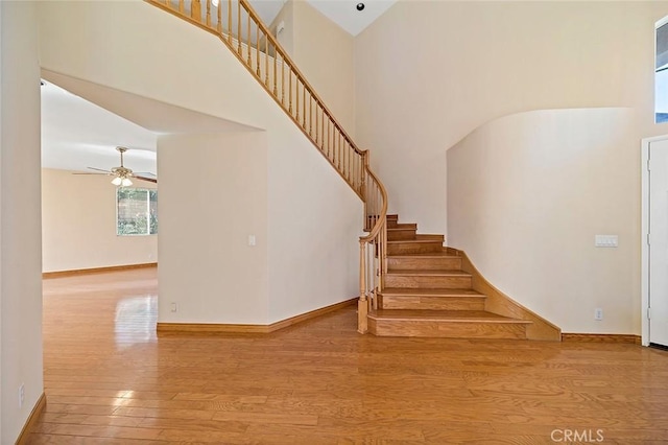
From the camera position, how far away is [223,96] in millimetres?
3152

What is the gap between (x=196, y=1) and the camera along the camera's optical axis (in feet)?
9.67

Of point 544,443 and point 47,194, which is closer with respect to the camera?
point 544,443

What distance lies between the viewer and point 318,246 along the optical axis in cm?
429

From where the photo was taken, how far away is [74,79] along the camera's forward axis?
2.26 m

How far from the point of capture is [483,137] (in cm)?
385

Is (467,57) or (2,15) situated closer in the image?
(2,15)

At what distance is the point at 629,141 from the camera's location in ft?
10.6

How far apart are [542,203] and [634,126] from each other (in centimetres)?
116

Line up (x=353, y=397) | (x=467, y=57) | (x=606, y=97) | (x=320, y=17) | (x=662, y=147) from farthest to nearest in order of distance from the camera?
(x=320, y=17) > (x=467, y=57) > (x=606, y=97) > (x=662, y=147) > (x=353, y=397)

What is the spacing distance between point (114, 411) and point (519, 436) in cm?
258

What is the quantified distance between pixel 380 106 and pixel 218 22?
11.2ft

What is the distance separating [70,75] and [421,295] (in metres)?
3.76

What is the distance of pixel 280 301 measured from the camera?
380 centimetres

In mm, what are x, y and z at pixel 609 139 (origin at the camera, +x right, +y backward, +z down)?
(2819, -3244, -851)

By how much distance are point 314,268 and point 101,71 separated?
2961mm

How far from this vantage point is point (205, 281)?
3732mm

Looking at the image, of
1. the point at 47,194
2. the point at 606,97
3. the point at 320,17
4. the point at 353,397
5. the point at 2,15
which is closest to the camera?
the point at 2,15

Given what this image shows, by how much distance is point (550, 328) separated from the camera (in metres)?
3.30

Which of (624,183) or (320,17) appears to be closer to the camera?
(624,183)

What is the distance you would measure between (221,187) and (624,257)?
437 cm

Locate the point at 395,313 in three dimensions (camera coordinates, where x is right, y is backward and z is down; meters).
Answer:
(0.69, -3.59, 1.04)

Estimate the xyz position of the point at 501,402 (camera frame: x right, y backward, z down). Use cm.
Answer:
(115, -217, 124)
